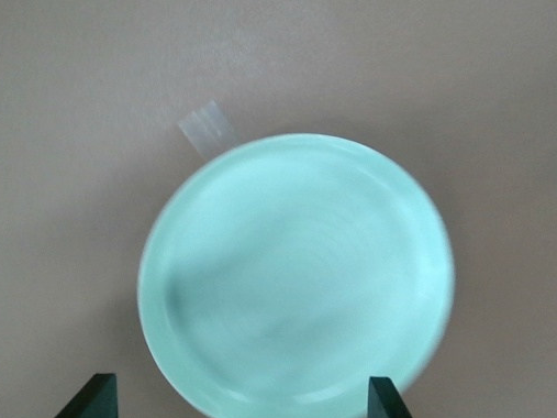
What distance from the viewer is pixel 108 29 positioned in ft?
0.734

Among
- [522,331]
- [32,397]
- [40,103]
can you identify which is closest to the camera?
[40,103]

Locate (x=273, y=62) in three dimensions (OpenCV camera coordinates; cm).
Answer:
(-0.3, -8.1, 23.9)

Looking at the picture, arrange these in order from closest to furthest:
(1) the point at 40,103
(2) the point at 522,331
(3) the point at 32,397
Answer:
(1) the point at 40,103 < (3) the point at 32,397 < (2) the point at 522,331

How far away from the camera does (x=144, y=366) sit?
0.251 metres

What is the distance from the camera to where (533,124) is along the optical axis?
0.864ft

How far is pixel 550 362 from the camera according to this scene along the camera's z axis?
287 millimetres

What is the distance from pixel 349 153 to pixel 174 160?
0.097 m

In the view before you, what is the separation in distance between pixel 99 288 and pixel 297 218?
0.398ft

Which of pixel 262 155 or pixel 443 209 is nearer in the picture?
pixel 262 155

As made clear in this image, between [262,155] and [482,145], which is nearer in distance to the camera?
[262,155]

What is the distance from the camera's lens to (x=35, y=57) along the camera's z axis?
0.221 meters

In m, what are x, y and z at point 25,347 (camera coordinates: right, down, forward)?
(-0.147, 0.080, 0.241)

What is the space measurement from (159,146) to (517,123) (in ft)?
0.701

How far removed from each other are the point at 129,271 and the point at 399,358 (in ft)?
0.553

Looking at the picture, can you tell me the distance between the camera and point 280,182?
233 millimetres

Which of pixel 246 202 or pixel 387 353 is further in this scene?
pixel 387 353

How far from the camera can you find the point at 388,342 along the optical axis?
10.08 inches

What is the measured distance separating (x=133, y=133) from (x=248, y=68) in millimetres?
73

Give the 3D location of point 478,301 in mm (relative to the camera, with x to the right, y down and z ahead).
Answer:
(129, 60, 273)

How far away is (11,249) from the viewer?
23.3 centimetres

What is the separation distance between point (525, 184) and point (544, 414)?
161 mm

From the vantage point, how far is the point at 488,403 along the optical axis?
283 millimetres
